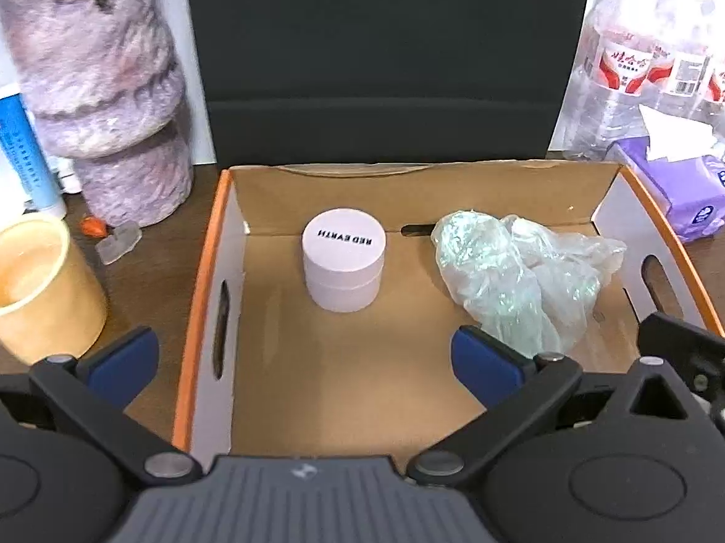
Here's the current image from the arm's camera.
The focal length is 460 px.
Operator: Estimate the distance between the camera and the box. I need it in cm. A rough figure will do.
Robot: Close to 27 centimetres.
Operator: Can I get the width of the pale pink jar (cm)? A rough figure will do.
Robot: Around 5 centimetres, I'd say.
Operator: Which is nearest the camera out of the pale pink jar and the white-and-blue tube?
Robot: The pale pink jar, it seems.
